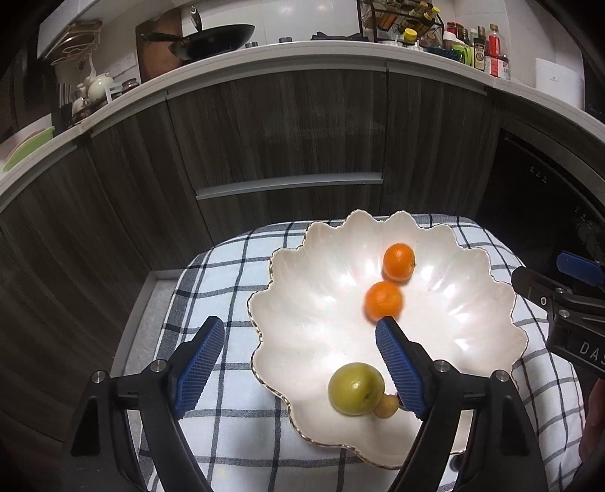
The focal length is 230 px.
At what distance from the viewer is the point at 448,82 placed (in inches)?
15.82

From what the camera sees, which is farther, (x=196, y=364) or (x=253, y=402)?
(x=253, y=402)

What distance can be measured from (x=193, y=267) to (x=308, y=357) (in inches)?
8.73

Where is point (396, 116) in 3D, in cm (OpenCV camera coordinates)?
(25.9, -37.4, 50.2)

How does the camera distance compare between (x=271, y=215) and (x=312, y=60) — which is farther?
(x=271, y=215)

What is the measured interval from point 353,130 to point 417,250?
1.371 feet

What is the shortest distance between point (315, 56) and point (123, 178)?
2.269 ft

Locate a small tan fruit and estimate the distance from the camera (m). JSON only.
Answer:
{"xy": [387, 406], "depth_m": 0.159}

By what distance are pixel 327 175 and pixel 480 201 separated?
56.3 centimetres

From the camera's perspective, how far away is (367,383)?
0.514 feet

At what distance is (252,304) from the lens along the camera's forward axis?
200 mm

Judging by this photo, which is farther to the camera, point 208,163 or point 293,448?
point 208,163

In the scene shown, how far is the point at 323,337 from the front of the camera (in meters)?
0.237

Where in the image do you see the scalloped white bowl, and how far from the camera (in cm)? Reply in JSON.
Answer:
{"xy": [473, 333], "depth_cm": 19.9}

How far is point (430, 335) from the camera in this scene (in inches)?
8.70

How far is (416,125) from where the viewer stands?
513 millimetres

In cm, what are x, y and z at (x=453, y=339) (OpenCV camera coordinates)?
(17.4, 9.3, 20.9)

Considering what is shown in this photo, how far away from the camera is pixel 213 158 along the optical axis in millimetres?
585

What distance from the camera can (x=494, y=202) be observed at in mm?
555
